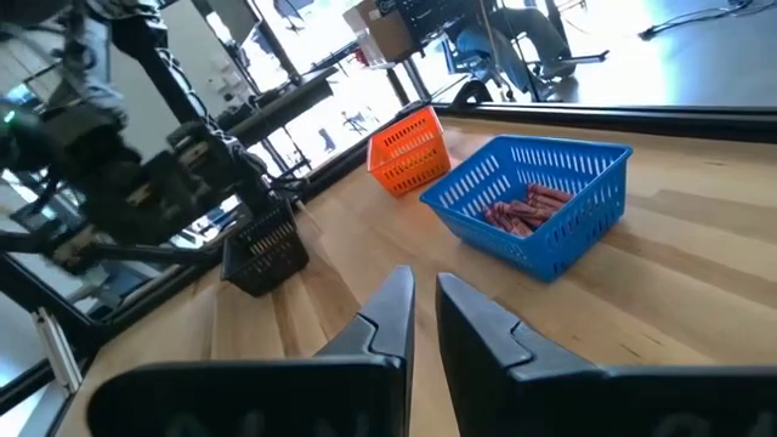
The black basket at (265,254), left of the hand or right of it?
left
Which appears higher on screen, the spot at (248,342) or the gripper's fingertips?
the gripper's fingertips
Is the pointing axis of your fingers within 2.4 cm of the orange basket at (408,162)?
no
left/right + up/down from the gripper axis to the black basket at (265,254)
17.5 cm left, 15.8 cm down
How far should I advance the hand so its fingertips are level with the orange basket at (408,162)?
~41.5 cm
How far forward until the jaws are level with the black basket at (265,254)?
~34.8 cm
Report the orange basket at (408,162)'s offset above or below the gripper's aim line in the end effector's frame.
5.7 cm down
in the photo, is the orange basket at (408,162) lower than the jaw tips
no
